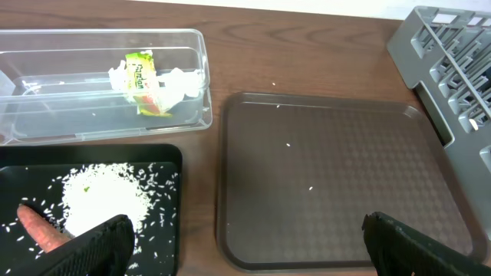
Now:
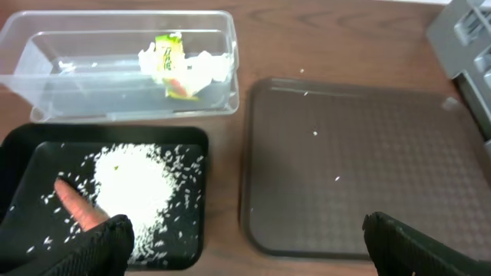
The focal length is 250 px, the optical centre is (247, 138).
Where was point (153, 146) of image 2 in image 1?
[125, 165]
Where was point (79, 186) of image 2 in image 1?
[45, 211]
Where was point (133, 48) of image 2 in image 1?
[103, 66]
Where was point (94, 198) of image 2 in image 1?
[62, 223]
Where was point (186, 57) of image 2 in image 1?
[157, 74]
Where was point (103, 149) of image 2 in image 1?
[72, 170]
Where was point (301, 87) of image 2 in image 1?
[273, 100]
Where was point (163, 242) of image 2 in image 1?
[137, 264]
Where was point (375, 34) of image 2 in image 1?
[341, 48]
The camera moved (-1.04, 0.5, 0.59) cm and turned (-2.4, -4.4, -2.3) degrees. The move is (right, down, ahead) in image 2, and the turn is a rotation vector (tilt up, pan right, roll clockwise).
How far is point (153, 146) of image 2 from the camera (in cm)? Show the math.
Match in image 1: (125, 165)
Lens distortion: small
Without the rotation = (125, 165) rotated by (2.4, 4.4, 2.3) degrees = (148, 149)
Disparity in x = 148 - 153 = -5 px, too small to triangulate
Estimated depth: about 38.5 cm
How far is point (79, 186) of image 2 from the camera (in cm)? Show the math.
Match in image 1: (45, 211)
Lens distortion: small
Without the rotation = (45, 211) rotated by (2.4, 4.4, 2.3) degrees = (74, 189)
Disparity in x = 74 - 79 = -5 px, too small to triangulate
Estimated depth: about 34.7 cm
